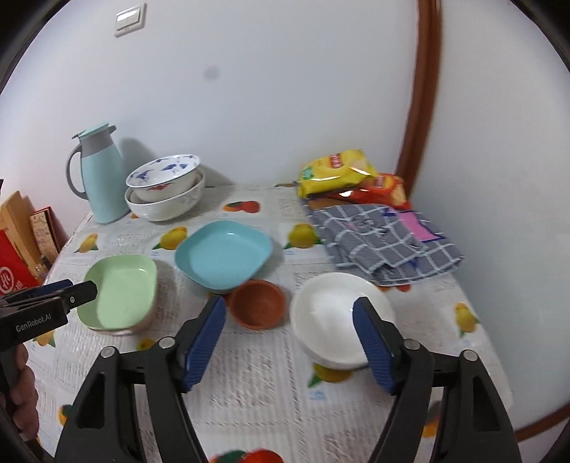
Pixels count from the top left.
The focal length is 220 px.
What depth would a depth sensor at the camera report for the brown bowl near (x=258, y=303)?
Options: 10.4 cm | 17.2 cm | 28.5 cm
28.5 cm
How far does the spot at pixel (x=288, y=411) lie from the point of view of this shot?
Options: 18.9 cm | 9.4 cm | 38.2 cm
18.9 cm
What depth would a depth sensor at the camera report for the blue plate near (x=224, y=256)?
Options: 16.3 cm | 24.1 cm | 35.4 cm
35.4 cm
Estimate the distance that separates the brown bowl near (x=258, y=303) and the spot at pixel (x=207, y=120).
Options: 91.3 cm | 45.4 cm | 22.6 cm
45.4 cm
